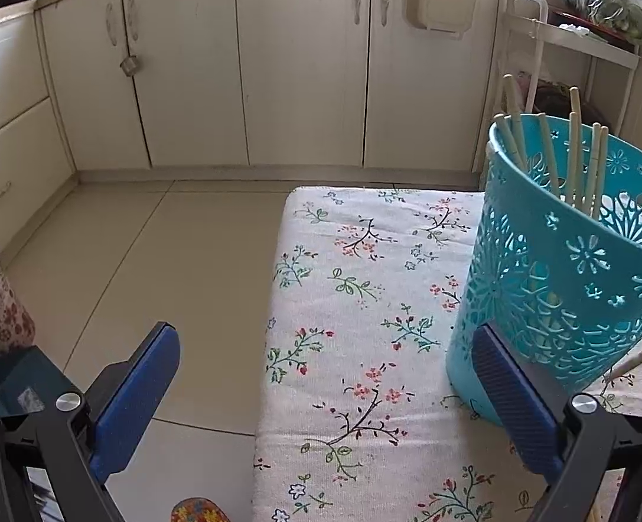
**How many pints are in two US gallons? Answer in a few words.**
16 pints

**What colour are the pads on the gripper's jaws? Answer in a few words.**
Dark blue

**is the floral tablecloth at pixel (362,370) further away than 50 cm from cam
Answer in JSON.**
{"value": false}

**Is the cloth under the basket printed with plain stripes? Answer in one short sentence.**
No, it is printed with small flowers and leafy sprigs.

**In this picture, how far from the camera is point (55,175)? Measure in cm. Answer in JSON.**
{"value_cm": 110.2}

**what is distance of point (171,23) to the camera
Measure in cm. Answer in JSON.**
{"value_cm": 84.9}

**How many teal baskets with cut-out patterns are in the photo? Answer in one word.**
One

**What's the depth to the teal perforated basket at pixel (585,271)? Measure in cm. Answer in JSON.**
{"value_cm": 11.1}

